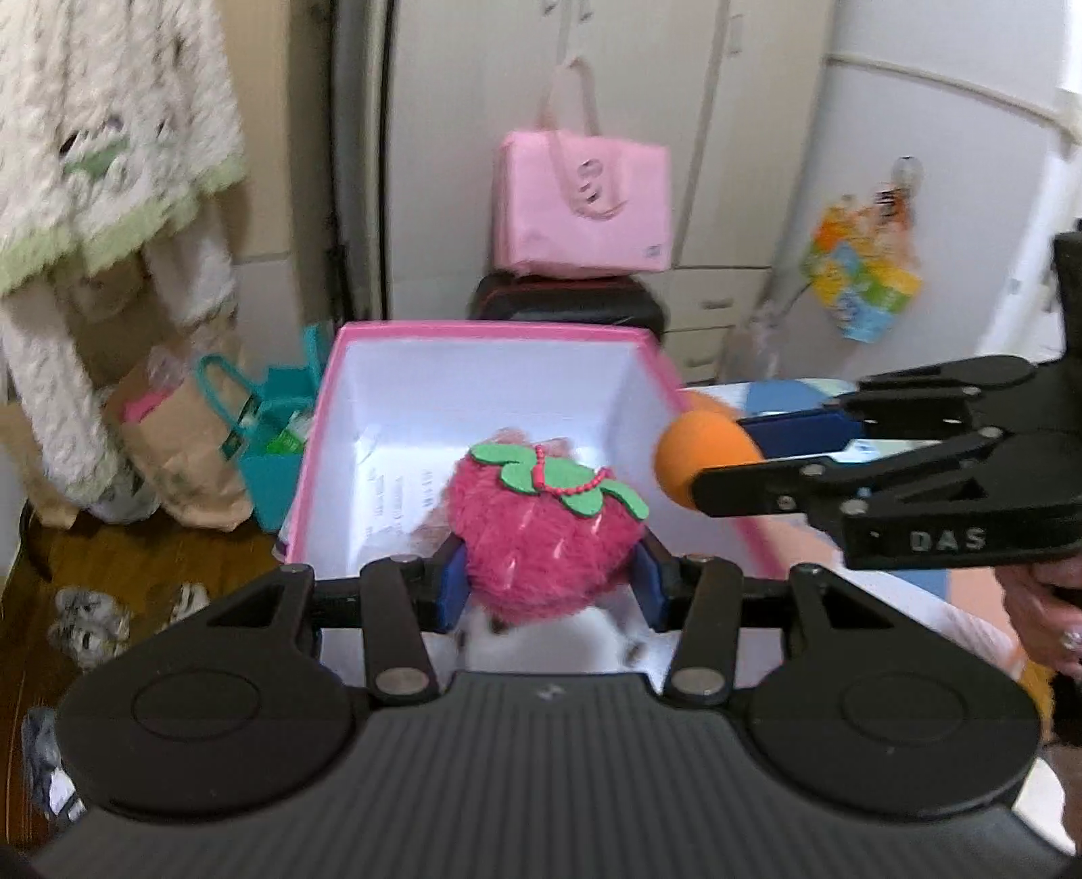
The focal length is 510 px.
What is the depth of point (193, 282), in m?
0.787
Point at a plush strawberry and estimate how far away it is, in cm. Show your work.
Pixel: (550, 529)
Edge pixels: (450, 507), (620, 569)
Size in pixels = sqrt((620 - 450)^2 + (569 - 507)^2) = 181 px
Real size ≈ 5.2 cm
Distance from the camera = focal length * real size / size in pixels = 510 * 5.2 / 181 = 14.7 cm
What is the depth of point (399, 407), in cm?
34.2
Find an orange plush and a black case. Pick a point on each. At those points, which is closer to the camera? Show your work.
Orange plush: at (708, 437), depth ≈ 18.1 cm
Black case: at (505, 297), depth ≈ 89.2 cm
Depths: 18.1 < 89.2
Closer: orange plush
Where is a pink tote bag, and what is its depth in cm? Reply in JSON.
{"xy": [580, 205], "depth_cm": 85.7}
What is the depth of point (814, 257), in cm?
101.8
